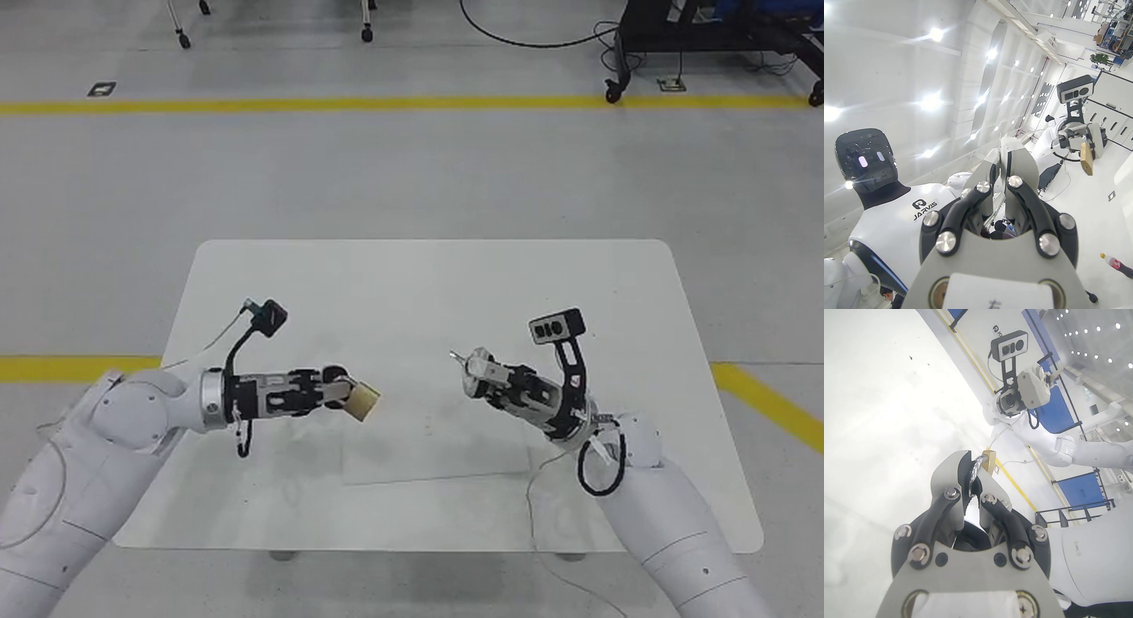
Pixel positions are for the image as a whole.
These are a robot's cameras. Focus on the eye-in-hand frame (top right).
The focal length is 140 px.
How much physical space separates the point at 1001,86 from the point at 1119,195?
480.9cm

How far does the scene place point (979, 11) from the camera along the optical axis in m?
2.769

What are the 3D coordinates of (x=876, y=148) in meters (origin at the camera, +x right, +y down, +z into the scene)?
(-0.354, -0.021, 0.514)

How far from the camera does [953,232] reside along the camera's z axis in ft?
0.214

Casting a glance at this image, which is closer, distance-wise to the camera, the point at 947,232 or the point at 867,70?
the point at 947,232

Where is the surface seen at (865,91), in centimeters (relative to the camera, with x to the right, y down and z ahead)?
(-197.9, -109.6, 247.8)

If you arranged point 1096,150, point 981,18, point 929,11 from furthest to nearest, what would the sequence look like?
point 981,18
point 929,11
point 1096,150

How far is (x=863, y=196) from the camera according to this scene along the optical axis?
48.4 cm

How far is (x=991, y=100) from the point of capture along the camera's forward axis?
457.4cm

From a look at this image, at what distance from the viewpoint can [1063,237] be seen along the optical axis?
0.060 metres

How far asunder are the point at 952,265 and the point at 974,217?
0.028 m

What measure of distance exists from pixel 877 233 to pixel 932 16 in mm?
3542

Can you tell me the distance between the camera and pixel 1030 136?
6293mm

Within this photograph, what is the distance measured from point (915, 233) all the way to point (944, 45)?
11.773ft

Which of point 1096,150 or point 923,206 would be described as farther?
point 923,206

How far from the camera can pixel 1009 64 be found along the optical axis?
427.3 centimetres

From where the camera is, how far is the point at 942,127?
3992 mm

